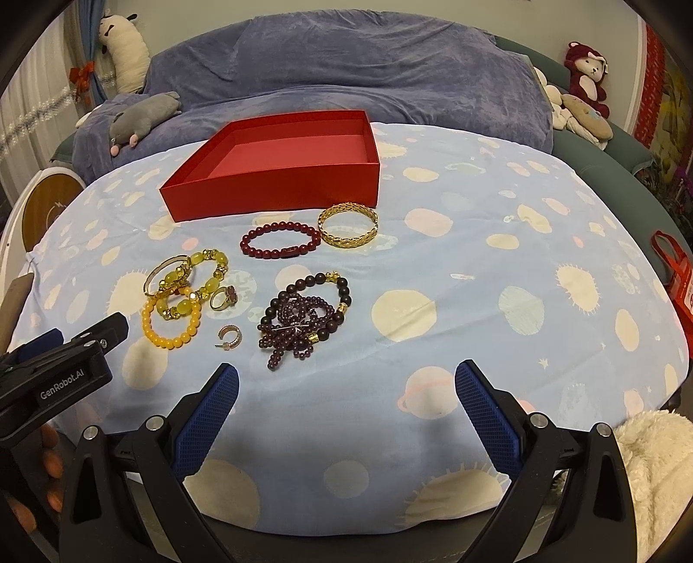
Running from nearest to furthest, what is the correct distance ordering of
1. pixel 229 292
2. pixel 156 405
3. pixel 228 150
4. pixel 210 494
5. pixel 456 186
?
pixel 210 494
pixel 156 405
pixel 229 292
pixel 456 186
pixel 228 150

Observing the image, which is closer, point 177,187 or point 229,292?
point 229,292

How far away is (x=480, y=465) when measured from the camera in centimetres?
11.6

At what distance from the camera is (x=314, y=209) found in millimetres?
265

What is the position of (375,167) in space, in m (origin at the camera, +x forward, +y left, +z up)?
(0.228, -0.026, 0.114)

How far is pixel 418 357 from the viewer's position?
0.536 ft

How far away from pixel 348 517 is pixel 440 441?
6.7 cm

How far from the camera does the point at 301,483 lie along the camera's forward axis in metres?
0.12

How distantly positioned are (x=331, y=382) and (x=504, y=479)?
0.12 metres

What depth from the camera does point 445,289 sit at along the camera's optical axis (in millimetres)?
197

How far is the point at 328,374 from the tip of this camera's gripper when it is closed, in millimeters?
34

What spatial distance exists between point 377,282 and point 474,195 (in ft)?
0.63

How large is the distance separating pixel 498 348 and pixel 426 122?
0.91 m

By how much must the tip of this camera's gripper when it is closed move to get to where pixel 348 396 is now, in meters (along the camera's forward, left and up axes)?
(0.020, 0.001, -0.024)

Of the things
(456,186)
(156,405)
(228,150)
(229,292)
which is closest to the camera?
(156,405)

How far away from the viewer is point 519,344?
0.16 m

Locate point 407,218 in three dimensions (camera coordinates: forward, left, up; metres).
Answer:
(0.255, -0.059, 0.073)

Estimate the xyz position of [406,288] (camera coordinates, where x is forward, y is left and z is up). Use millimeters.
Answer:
(198, -43, 2)

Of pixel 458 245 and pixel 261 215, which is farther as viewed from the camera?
pixel 261 215

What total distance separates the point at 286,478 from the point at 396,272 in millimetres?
164

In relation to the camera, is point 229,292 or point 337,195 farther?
point 337,195

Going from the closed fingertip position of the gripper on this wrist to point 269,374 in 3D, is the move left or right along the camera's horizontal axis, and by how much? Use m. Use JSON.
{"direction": "left", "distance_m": 0.050}

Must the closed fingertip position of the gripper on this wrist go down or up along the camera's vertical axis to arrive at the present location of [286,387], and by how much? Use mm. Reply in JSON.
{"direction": "down", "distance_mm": 21}

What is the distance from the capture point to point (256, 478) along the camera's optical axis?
11.7 centimetres

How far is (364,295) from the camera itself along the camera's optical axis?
0.20 m

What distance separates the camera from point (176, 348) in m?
0.17

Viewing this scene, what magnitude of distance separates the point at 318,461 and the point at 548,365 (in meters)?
0.17
